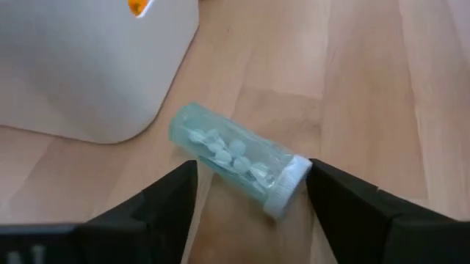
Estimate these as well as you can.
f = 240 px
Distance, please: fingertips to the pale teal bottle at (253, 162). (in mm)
13mm
